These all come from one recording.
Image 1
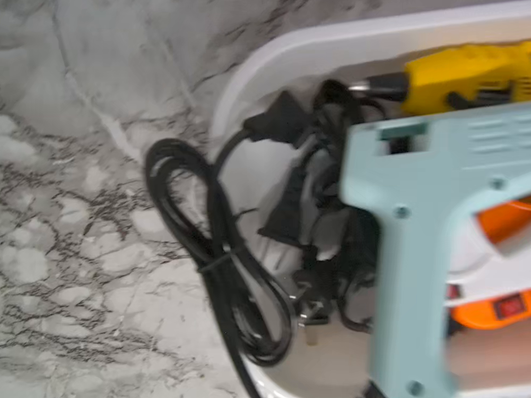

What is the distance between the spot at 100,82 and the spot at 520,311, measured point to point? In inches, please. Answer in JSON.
{"value_in": 9.9}
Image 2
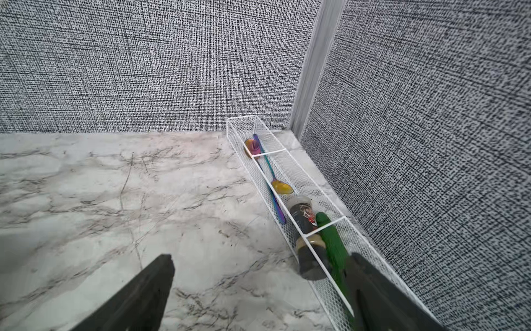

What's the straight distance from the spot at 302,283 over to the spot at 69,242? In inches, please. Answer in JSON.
{"value_in": 12.0}
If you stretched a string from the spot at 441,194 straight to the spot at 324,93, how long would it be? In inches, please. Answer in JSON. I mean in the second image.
{"value_in": 12.2}
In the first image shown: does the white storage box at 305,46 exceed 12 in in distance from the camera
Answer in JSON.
{"value": false}
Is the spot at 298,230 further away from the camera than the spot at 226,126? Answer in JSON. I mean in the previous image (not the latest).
{"value": true}
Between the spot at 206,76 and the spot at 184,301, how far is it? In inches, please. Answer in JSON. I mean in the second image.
{"value_in": 15.7}
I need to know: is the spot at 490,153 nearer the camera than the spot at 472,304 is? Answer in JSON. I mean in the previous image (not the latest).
{"value": true}
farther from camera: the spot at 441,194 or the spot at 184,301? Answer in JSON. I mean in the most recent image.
{"value": "spot at 441,194"}
